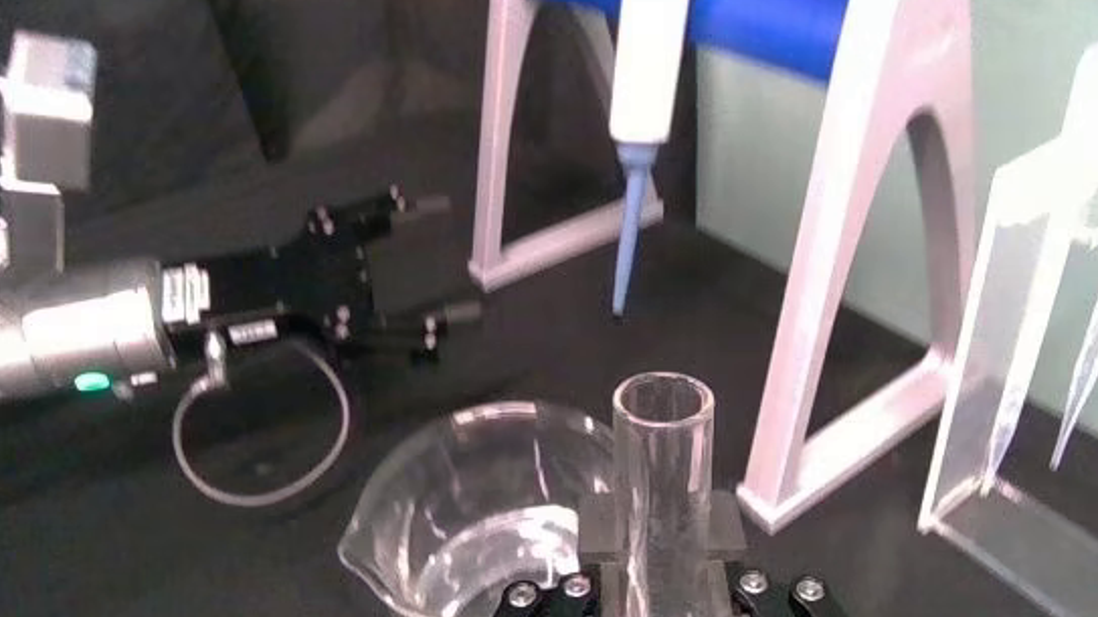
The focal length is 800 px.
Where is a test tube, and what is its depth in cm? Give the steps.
Pixel: (664, 613)
Edge pixels: (619, 525), (706, 525)
Apparent span = 706 - 619 = 87 px
Actual span ≈ 1.5 cm
Depth = focal length · actual span / apparent span = 800 · 1.5 / 87 = 13.8 cm
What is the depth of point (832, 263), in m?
0.33
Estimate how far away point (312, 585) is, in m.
0.39
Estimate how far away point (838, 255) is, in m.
0.33
